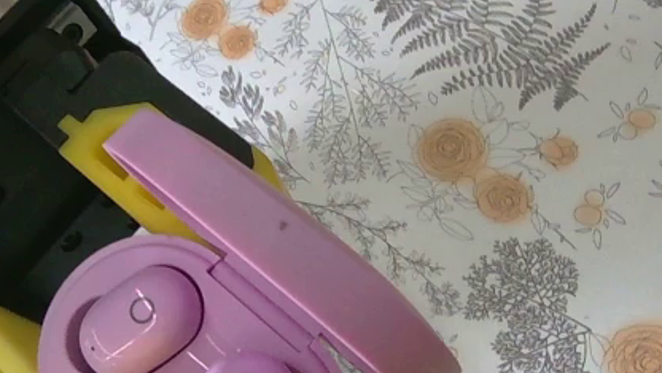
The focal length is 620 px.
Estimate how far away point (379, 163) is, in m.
0.379
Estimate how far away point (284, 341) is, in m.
0.100
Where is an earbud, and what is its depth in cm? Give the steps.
Position in the image: (142, 322)
Edges: (86, 362), (194, 286)
Size in pixels = sqrt((194 - 86)^2 + (362 - 286)^2) = 132 px
Real size: about 2.2 cm
Distance from the camera = focal length * real size / size in pixels = 620 * 2.2 / 132 = 10.3 cm
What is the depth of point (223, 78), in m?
0.448
